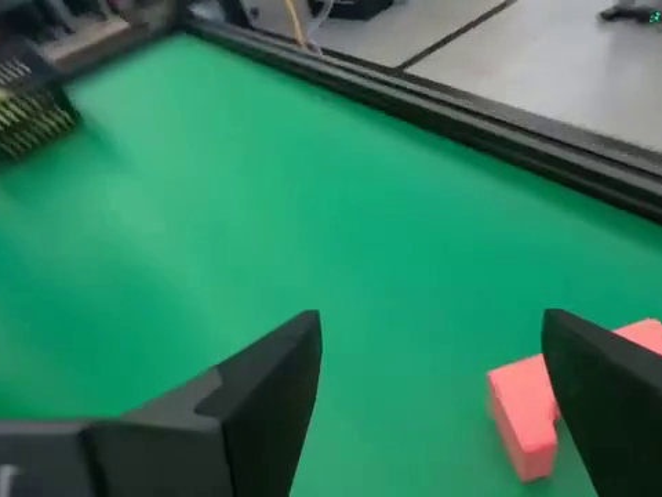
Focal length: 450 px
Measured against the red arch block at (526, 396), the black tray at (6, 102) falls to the left in the image.
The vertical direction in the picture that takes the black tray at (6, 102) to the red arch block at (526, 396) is down.
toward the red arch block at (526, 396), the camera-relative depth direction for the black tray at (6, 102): closer
